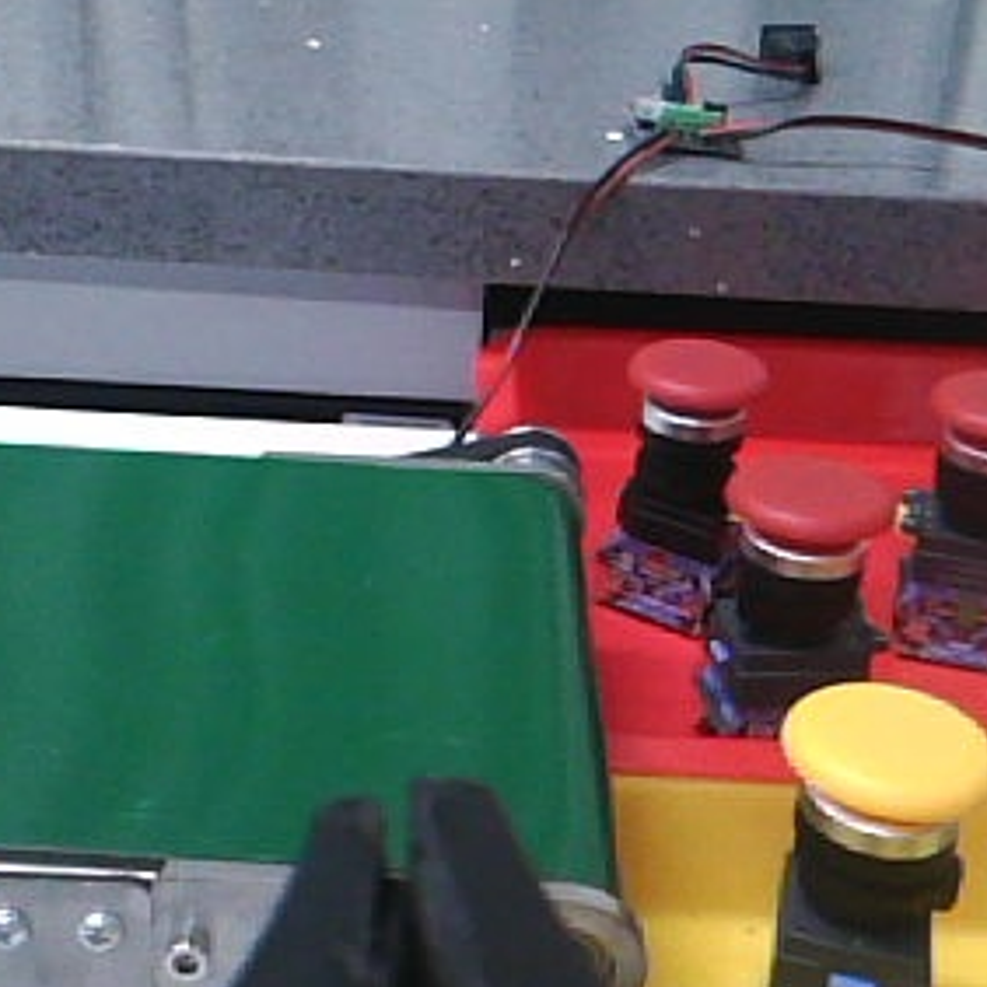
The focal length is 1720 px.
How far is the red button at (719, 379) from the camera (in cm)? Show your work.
Real size ≈ 3.6 cm
Edge pixels: (631, 379), (768, 379)
Size in the image = 768 − 631 = 137 px
Depth = focal length × real size ÷ size in the image = 1720 × 3.6 ÷ 137 = 45.2 cm
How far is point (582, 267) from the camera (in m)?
0.568
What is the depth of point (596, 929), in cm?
28.3
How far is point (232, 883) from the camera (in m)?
0.282
